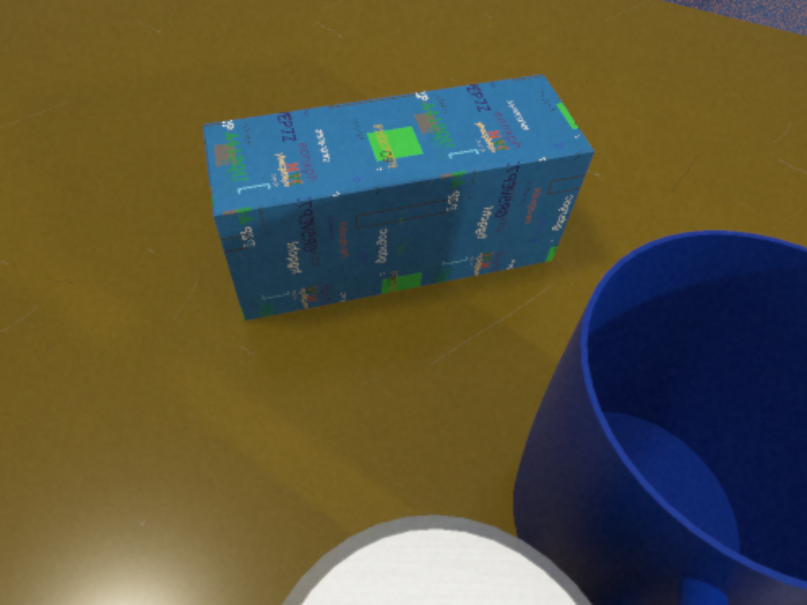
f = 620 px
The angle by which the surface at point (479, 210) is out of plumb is 0°.
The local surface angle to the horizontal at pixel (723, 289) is 89°.
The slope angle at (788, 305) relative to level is 89°.
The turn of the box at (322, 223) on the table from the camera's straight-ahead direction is 71°.
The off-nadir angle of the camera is 34°.
